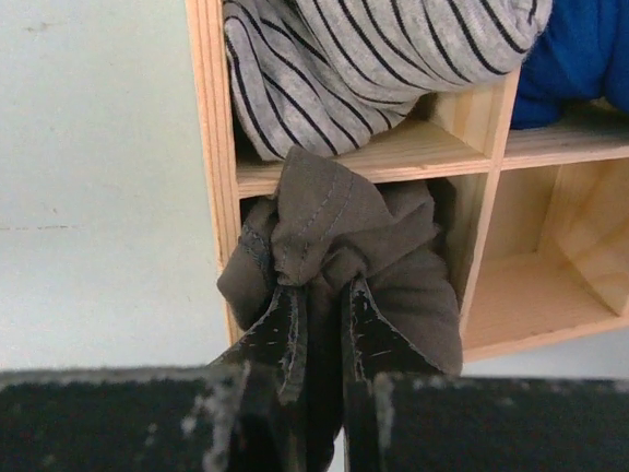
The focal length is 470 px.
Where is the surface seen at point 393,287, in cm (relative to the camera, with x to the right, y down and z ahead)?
(2.2, 1.5, 13.2)

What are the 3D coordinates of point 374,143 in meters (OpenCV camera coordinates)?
(0.017, -0.026, 0.130)

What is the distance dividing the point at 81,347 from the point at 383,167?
0.14 m

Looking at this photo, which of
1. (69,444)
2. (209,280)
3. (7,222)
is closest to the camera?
(69,444)

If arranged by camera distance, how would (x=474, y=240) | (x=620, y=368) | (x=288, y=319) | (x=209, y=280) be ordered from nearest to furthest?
1. (x=288, y=319)
2. (x=474, y=240)
3. (x=209, y=280)
4. (x=620, y=368)

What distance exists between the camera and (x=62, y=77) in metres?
0.14

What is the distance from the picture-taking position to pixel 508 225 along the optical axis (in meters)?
0.20

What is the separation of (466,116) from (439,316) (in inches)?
2.21

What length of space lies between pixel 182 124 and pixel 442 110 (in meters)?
0.08

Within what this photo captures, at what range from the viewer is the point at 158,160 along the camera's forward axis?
0.523 ft

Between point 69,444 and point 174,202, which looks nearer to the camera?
point 69,444

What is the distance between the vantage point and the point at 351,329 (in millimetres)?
96

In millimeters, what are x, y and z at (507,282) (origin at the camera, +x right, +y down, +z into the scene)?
(79, 19, 190)

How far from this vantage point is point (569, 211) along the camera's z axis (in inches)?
7.33

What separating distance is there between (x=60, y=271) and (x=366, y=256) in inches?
4.52

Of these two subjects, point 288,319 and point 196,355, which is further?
point 196,355

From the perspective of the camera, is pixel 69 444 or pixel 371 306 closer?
pixel 69 444

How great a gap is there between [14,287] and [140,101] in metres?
0.08

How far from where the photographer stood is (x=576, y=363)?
0.27m

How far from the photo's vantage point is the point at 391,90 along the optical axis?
113mm

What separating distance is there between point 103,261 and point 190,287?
0.03 metres

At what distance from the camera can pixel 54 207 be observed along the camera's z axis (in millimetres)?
159

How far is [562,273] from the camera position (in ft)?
0.63
